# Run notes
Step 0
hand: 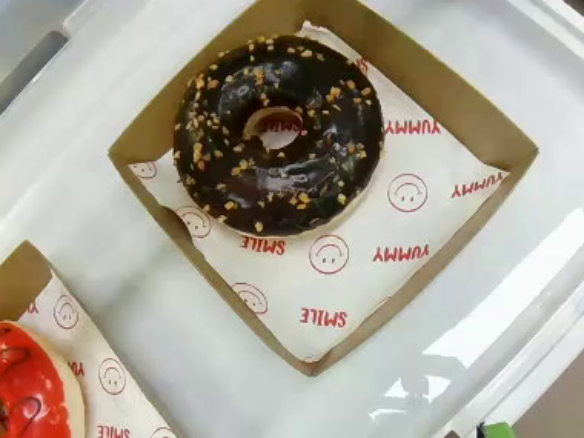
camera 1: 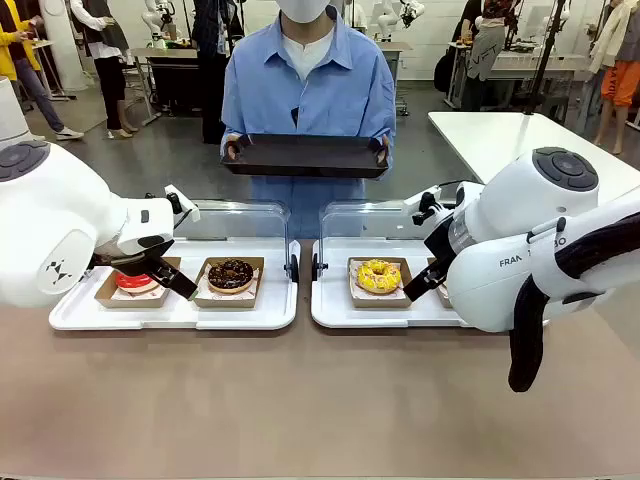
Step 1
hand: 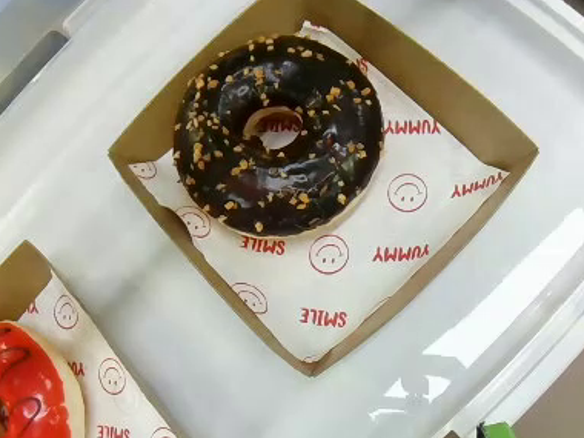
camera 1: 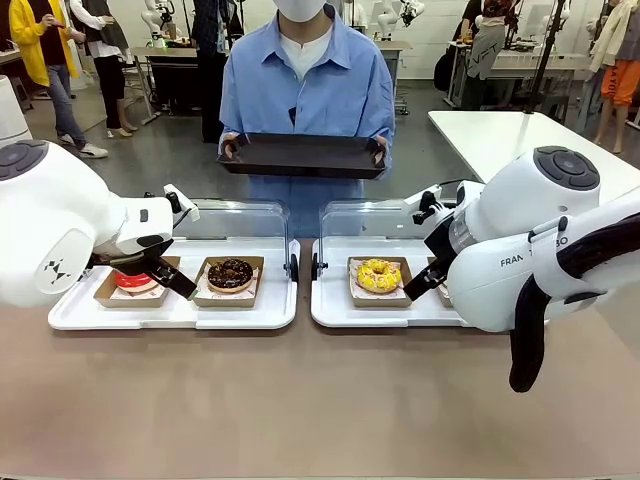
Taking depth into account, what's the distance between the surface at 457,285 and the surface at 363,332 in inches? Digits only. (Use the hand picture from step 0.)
1.8
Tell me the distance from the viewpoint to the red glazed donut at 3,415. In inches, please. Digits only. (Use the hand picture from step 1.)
9.6
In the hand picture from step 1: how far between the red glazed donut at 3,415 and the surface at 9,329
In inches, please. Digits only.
1.8
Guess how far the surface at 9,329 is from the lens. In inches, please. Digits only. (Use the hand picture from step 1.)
9.5
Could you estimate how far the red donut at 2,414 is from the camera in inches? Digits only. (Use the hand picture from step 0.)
9.6
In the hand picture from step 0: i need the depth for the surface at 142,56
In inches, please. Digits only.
11.5
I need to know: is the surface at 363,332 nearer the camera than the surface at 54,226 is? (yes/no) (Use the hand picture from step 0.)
Yes
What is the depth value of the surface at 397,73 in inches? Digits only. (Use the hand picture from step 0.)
9.8
